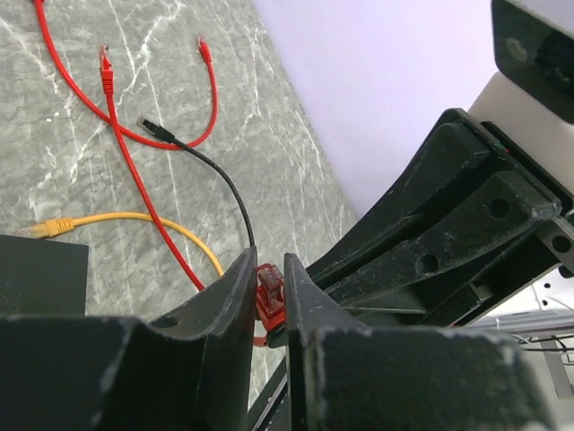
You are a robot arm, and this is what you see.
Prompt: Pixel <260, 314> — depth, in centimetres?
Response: about 15.1 cm

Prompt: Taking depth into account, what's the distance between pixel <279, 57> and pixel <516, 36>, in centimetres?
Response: about 68.8 cm

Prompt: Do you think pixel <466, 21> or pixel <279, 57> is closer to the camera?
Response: pixel <466, 21>

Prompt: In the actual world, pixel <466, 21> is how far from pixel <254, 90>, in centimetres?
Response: about 39.2 cm

